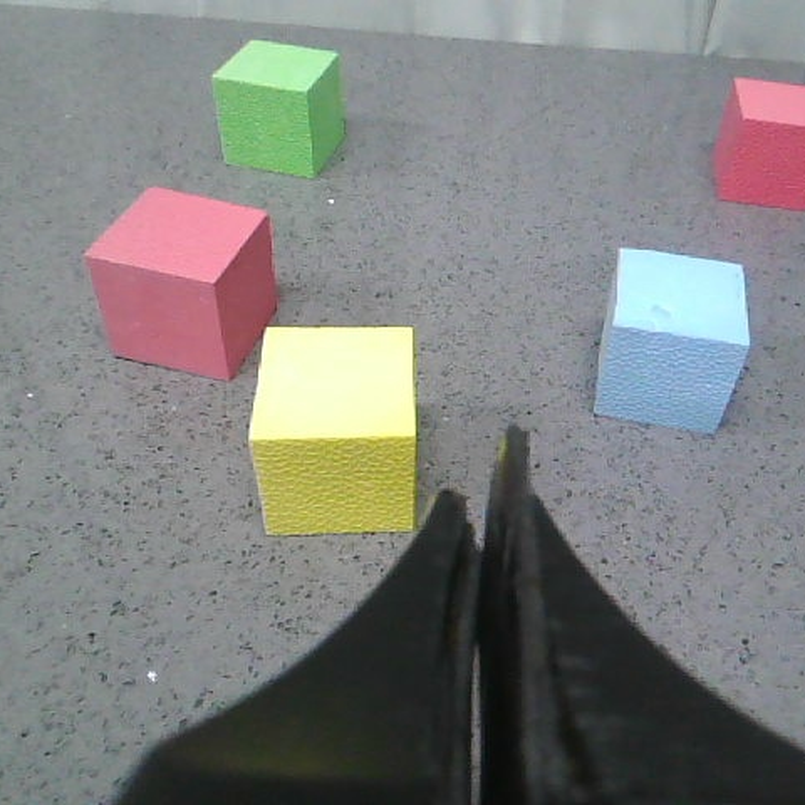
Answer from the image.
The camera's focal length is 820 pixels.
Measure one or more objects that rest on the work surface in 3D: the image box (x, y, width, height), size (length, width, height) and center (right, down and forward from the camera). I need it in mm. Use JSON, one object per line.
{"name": "yellow cube", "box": [250, 327, 166, 208], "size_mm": [59, 59, 61], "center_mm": [-25, 14, 343]}

